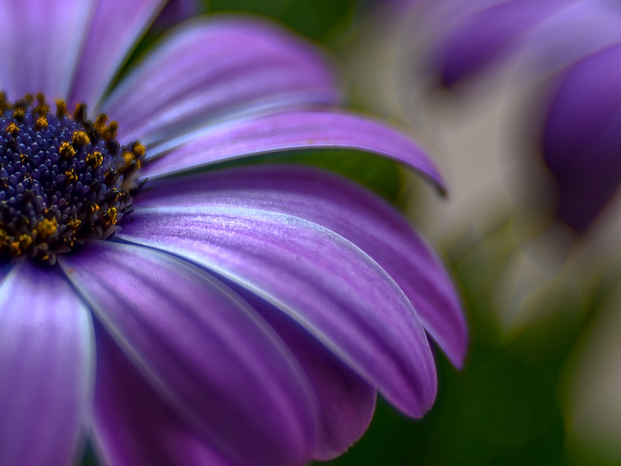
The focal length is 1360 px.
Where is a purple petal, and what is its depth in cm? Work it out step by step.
Location: (340, 220)
Edges: (164, 181), (462, 311)
Size in the image = sqrt((462 - 164)^2 + (311 - 181)^2) = 325 px
Actual size: about 2.2 cm
Distance = focal length * actual size / size in the image = 1360 * 2.2 / 325 = 9.2 cm
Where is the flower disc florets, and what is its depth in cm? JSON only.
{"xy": [28, 179], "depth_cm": 10.1}
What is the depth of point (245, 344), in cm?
8.1
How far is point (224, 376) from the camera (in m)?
0.079
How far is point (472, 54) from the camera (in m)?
0.127
